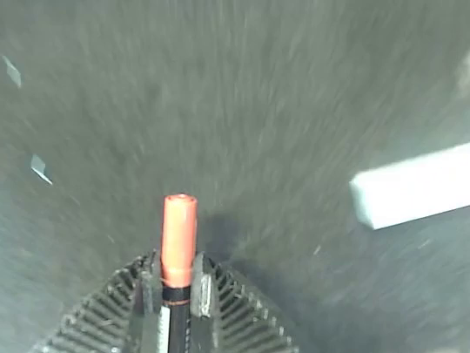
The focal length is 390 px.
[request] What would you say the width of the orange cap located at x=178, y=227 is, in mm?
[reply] 11 mm
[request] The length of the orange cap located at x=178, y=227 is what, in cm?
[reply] 3.1 cm
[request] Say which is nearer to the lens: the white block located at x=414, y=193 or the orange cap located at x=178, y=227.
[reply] the orange cap
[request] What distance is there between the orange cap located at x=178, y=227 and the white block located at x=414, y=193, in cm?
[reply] 9.5 cm
